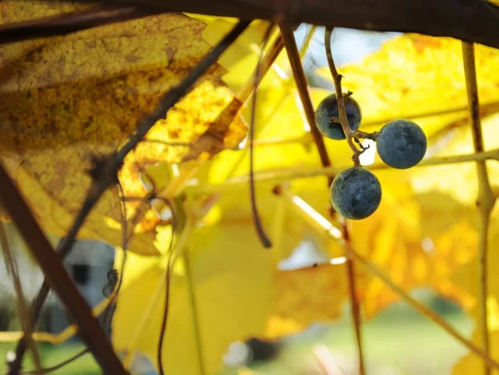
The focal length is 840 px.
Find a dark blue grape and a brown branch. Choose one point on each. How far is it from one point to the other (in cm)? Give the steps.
Dark blue grape: pixel (401, 143), depth: about 24.3 cm
Brown branch: pixel (115, 162), depth: about 25.6 cm
Difference in the image plane: about 8.5 cm
Depth difference = 25.6 - 24.3 = 1.3 cm
Distance = sqrt(difference in the image plane^2 + depth difference^2) = sqrt(8.5^2 + 1.3^2) = 8.6 cm
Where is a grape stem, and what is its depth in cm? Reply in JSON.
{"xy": [342, 106], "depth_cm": 23.6}
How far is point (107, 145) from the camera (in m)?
0.260
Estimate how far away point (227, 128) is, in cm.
27.3
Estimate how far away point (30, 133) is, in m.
0.260
